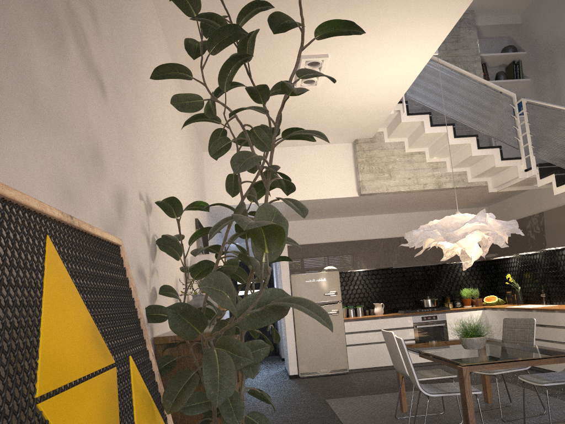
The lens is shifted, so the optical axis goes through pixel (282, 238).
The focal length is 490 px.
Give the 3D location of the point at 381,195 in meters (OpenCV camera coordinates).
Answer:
(1.49, -0.65, 7.34)

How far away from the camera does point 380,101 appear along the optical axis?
5.84 m

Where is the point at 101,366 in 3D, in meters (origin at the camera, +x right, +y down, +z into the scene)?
(-0.47, 0.33, 1.27)

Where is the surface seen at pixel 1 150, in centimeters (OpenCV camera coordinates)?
(-66, -21, 115)

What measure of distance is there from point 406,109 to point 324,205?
2.02 m

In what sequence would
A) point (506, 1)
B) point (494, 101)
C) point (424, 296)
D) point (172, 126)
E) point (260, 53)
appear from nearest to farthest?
point (172, 126) → point (260, 53) → point (494, 101) → point (506, 1) → point (424, 296)

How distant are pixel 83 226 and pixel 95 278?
0.53 feet

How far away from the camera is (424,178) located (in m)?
7.15

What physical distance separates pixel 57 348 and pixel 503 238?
14.5 ft

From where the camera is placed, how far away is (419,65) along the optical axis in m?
4.96

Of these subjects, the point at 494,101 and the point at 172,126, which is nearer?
the point at 172,126

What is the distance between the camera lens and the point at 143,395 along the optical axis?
1.57m

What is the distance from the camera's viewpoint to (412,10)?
3.97 m

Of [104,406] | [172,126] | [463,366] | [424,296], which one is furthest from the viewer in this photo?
[424,296]

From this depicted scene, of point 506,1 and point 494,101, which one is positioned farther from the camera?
point 506,1

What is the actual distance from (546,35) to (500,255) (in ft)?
11.3

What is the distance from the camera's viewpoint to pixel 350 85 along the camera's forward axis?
17.4 ft

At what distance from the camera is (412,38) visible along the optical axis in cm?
442

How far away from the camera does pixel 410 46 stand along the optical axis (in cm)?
456

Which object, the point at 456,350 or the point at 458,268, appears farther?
the point at 458,268

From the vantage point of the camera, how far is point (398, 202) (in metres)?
8.07

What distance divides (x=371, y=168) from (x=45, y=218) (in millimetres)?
6278

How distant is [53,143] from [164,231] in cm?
188
